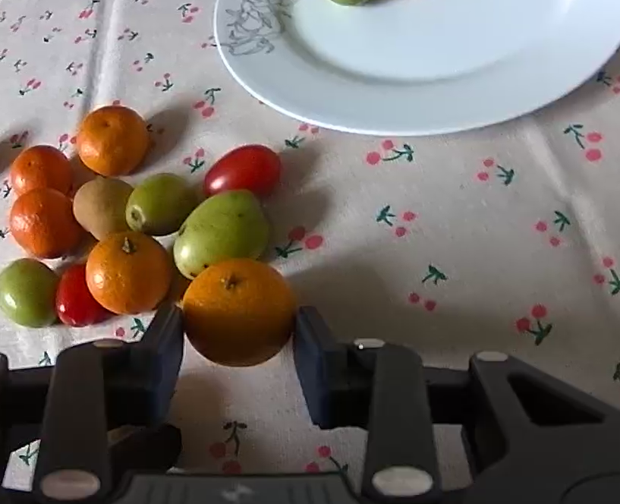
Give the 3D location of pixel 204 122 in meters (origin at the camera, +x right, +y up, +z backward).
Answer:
(-0.047, 0.058, -0.245)

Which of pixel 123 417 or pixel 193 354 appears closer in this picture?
pixel 123 417

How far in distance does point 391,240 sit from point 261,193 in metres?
0.052

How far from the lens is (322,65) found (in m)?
0.232

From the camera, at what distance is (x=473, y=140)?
200 mm

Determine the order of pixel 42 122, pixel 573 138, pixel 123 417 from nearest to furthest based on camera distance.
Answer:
pixel 123 417, pixel 573 138, pixel 42 122

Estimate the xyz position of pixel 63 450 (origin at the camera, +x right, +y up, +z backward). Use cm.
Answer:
(-3.0, -2.6, -6.3)

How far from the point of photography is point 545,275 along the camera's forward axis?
6.63 inches

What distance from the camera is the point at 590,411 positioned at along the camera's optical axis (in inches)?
2.92

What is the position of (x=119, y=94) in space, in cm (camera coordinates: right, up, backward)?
(-9.8, 8.1, -27.3)

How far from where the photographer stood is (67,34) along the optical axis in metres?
0.323

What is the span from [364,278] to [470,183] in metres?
0.050

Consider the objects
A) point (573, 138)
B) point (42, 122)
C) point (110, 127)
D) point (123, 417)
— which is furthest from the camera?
point (42, 122)

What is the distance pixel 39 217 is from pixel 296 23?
147 mm

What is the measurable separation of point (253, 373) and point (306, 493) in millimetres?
126

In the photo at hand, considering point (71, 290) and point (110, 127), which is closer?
point (71, 290)

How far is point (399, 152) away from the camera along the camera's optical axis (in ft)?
0.680

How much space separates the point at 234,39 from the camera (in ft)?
0.804

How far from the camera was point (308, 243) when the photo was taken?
0.658 feet

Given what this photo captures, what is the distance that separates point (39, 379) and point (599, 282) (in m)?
0.156

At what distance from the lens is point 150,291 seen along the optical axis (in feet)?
0.634

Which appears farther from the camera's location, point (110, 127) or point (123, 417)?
point (110, 127)

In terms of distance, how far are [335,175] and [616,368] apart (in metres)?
0.122
